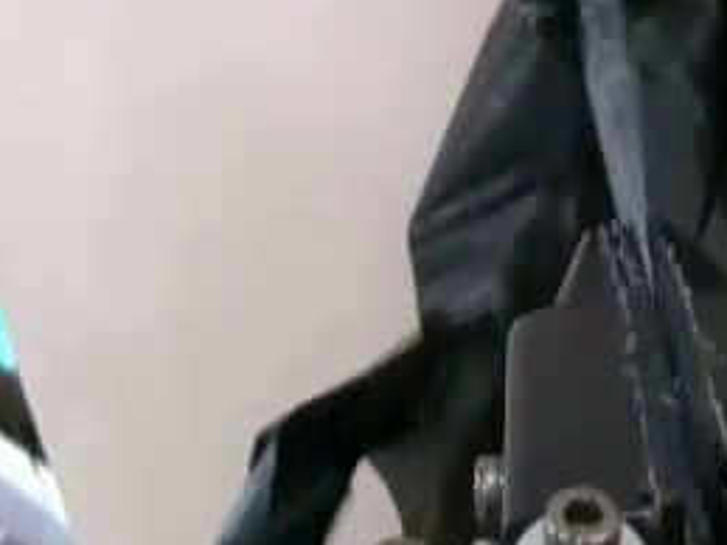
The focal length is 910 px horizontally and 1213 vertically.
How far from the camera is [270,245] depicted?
1.899ft

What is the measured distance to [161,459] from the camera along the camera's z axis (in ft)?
2.191

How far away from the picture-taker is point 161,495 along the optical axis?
0.675 m

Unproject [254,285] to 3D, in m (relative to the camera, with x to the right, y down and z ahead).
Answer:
(-0.065, 0.006, 0.593)

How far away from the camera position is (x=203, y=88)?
1.924ft

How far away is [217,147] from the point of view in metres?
0.589

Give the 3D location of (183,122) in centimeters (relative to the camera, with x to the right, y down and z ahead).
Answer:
(-10.9, -7.1, 60.0)

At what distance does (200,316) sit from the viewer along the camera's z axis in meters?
0.622

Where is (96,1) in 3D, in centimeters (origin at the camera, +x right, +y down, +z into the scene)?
(-16.6, -13.0, 62.2)

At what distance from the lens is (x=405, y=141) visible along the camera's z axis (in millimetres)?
512

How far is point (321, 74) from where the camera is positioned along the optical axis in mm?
536

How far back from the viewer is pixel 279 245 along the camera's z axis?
1.889 feet

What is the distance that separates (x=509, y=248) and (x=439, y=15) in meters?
0.128
